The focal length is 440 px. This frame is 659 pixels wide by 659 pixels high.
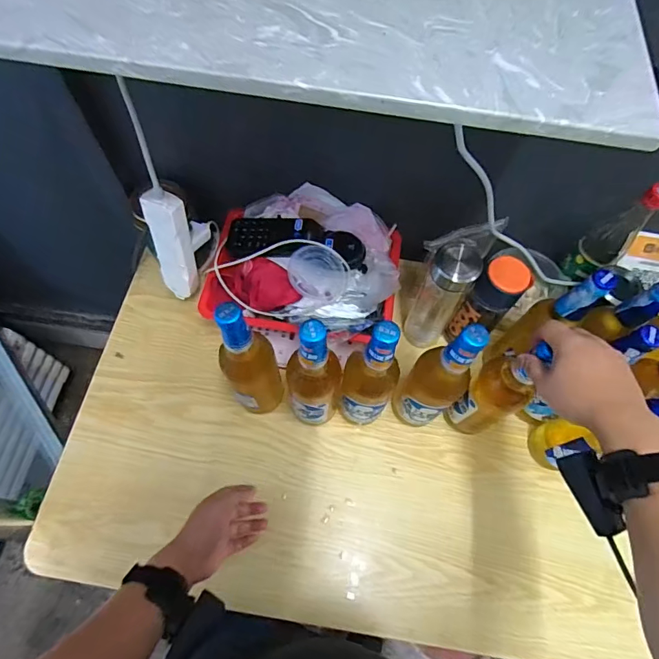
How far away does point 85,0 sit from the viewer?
13.36 inches

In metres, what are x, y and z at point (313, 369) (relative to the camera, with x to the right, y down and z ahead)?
(-0.019, 0.046, 0.504)

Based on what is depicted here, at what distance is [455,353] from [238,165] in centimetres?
47.3

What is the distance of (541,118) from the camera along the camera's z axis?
0.32 meters

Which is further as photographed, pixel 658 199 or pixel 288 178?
pixel 288 178

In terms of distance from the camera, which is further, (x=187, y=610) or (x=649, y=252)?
(x=649, y=252)

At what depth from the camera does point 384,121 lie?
696 millimetres

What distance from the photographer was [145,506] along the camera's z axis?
633 mm

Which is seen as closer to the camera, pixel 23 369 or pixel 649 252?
pixel 649 252

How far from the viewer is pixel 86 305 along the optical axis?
1.33 meters

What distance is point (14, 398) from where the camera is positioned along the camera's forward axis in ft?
3.60

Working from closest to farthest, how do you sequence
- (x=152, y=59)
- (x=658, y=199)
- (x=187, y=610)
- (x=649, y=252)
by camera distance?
1. (x=152, y=59)
2. (x=187, y=610)
3. (x=658, y=199)
4. (x=649, y=252)

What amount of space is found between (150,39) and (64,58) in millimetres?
63

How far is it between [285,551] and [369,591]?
12.6 cm

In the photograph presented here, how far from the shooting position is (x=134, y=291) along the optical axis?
78.0 centimetres

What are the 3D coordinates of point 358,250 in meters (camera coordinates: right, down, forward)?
(0.047, -0.129, 0.716)

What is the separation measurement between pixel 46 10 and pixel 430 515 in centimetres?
69.8

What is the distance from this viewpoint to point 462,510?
0.64 meters

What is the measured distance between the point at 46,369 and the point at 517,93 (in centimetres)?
132.0

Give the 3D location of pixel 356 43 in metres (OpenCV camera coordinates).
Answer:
(0.021, -0.219, 0.337)

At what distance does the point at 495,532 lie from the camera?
63.2 centimetres

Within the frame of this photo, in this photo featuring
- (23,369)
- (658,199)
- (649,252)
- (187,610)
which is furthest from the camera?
(23,369)

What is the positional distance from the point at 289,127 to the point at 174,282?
309 millimetres
